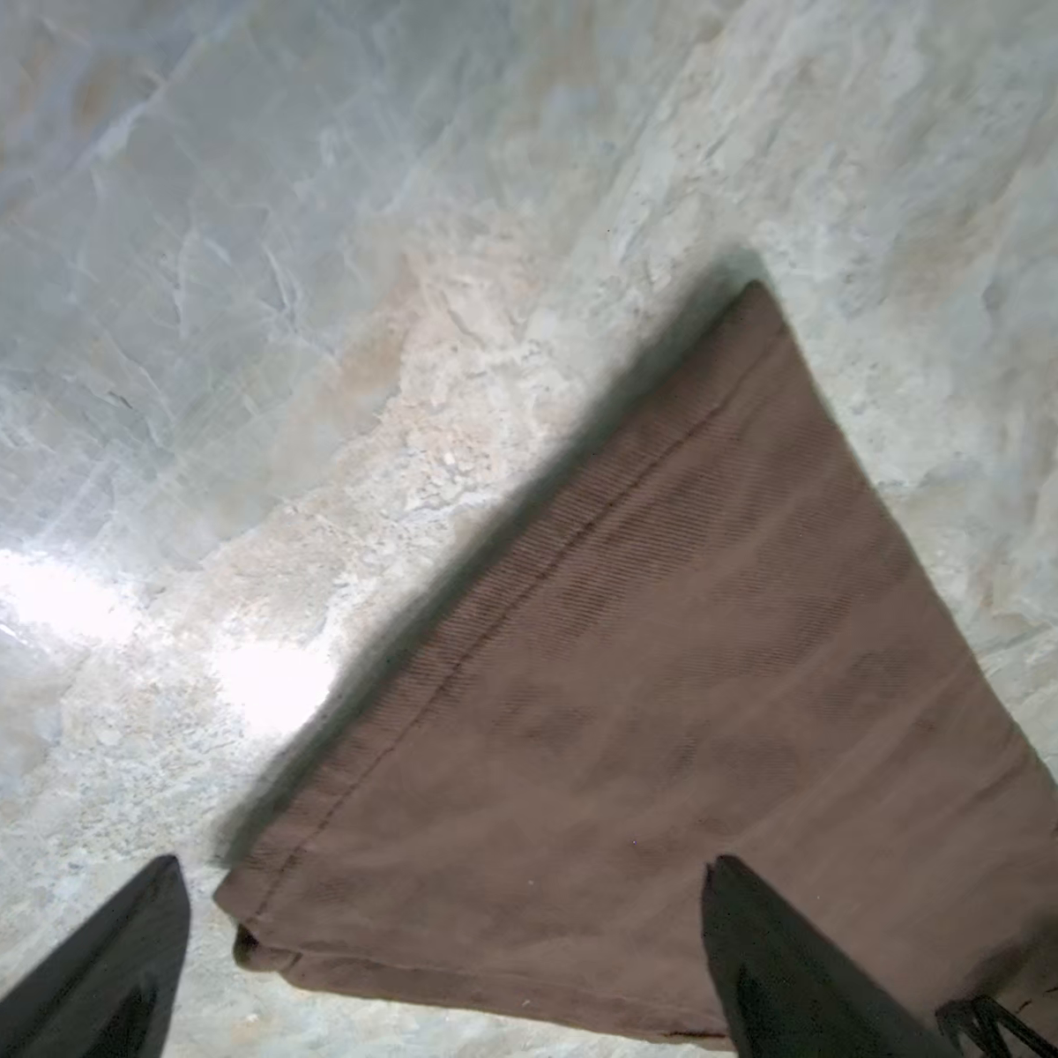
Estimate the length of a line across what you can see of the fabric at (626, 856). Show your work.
Real size: about 27.0 cm
Edge pixels: (400, 999), (964, 644)
Size in the image = sqrt((964 - 400)^2 + (999 - 644)^2) = 666 px
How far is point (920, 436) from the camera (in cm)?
19.9
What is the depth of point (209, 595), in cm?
14.2
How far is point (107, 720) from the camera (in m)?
0.15
